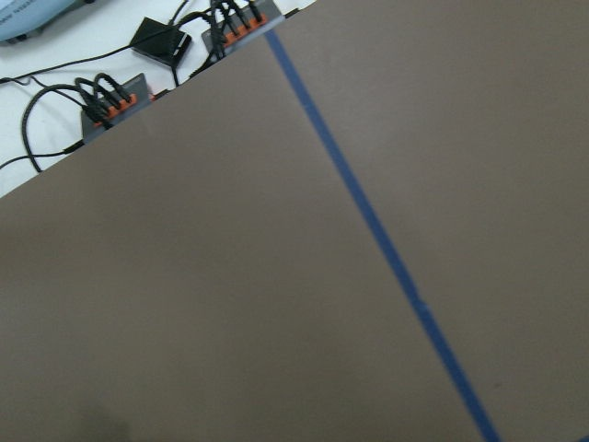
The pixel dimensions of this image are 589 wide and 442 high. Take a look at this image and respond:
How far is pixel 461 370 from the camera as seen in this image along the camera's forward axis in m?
0.302

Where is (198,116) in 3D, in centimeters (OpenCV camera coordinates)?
(-8.8, -9.4, 38.6)

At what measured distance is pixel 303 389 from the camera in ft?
1.053

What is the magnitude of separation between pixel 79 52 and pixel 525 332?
595 millimetres

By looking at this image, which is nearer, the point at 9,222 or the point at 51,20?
the point at 9,222

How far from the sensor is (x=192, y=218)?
36.8cm

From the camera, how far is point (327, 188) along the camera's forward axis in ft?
1.144

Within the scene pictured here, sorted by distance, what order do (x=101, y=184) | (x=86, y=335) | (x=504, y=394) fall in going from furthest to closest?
(x=101, y=184) → (x=86, y=335) → (x=504, y=394)

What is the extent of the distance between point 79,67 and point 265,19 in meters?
0.266

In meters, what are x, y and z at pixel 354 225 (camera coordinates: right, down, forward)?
(0.047, 0.004, 0.338)

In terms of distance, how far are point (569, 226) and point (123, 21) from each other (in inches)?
21.49

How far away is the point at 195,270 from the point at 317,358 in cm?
12.3

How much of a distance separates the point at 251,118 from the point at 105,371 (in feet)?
0.813

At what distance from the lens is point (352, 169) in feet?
1.140

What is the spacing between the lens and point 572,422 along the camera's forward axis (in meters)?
0.282

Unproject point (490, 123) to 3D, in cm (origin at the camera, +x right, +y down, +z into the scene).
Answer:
(15.2, -7.5, 33.1)

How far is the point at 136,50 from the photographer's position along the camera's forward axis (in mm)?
527

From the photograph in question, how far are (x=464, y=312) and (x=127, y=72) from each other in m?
0.472

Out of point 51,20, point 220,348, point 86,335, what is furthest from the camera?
point 51,20

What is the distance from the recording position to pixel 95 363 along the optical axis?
35.8 cm

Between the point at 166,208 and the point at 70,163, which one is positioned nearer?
the point at 166,208

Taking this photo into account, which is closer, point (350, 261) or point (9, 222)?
point (350, 261)

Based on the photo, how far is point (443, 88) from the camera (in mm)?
344
